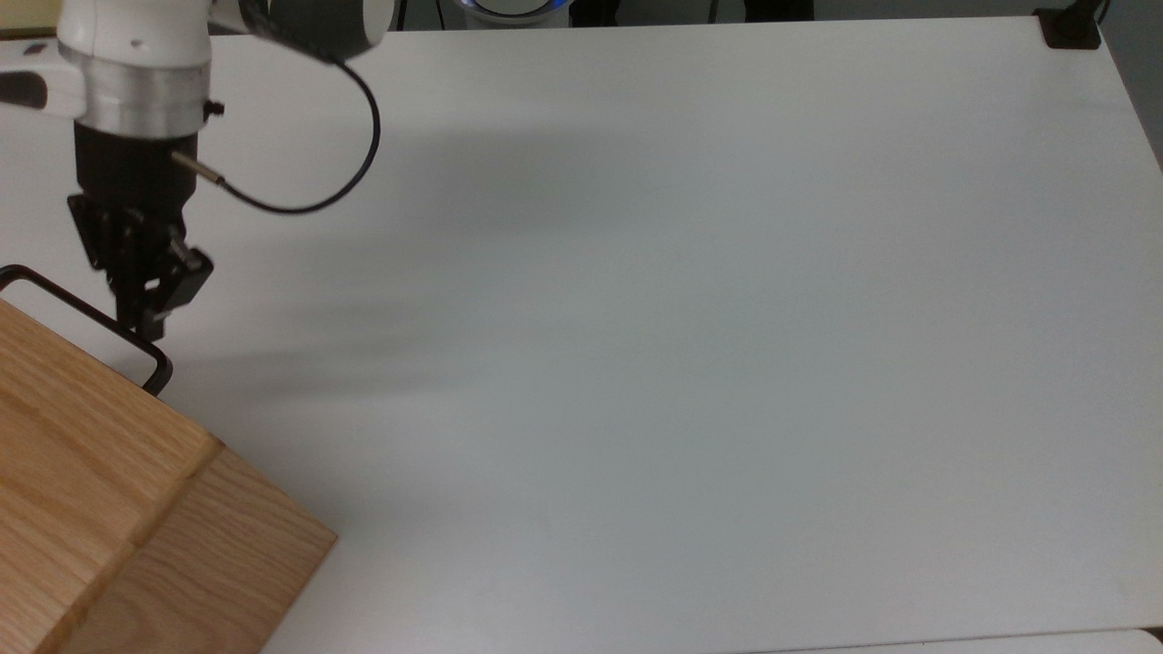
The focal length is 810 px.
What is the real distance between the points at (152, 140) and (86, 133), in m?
0.04
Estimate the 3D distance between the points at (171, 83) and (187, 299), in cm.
16.7
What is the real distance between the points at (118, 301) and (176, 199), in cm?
11.6
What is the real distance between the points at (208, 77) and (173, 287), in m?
0.15
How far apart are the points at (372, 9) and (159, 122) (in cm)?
15.7
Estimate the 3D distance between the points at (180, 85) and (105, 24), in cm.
5.1
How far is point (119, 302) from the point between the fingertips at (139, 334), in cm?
3.2
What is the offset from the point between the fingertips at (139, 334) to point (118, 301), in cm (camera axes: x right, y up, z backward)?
-0.5, 2.6, 2.1
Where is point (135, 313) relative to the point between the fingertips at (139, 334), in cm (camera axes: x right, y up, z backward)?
1.3, 1.6, 2.8
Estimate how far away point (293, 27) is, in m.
0.55
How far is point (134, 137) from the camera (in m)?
0.53
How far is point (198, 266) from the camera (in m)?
0.57
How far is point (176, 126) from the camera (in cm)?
52.5
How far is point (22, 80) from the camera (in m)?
0.49
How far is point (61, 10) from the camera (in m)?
0.49
